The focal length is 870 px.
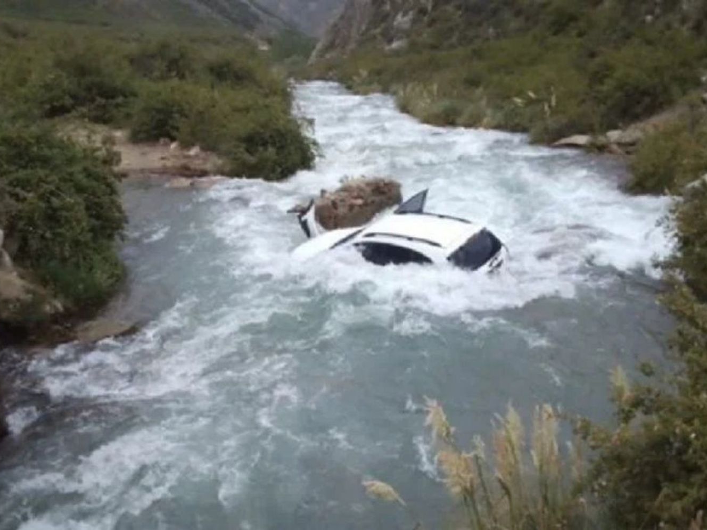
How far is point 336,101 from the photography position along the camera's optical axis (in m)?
44.6

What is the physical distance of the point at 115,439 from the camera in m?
9.99

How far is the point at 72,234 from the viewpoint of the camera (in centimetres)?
1422

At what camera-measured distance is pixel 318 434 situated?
10041mm

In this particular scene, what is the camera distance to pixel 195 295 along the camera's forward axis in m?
14.6

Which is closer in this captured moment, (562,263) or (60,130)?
(562,263)

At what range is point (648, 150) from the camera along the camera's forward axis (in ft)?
69.0

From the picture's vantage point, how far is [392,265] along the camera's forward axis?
14438 mm

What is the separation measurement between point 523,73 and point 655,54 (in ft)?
25.5

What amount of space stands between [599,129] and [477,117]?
6239mm

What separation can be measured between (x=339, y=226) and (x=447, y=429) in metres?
11.9

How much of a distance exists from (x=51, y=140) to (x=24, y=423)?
729 centimetres

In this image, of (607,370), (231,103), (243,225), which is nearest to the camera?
(607,370)

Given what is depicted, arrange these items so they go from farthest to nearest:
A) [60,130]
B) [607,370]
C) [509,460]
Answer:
1. [60,130]
2. [607,370]
3. [509,460]

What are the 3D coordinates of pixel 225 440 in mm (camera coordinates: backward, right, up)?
(-9902, -1451, -2002)

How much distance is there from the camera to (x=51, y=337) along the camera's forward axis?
12653 millimetres

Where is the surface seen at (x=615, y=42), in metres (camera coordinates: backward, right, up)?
(-36.42, 10.87, 9.24)

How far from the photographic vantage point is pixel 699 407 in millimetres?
6232

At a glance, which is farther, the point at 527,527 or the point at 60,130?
the point at 60,130

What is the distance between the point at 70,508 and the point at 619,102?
24.1 m

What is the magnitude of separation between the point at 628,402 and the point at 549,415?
68cm

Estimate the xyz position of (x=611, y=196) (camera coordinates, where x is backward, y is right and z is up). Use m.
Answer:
(-20.30, 5.97, 1.59)

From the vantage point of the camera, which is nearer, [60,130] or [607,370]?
[607,370]
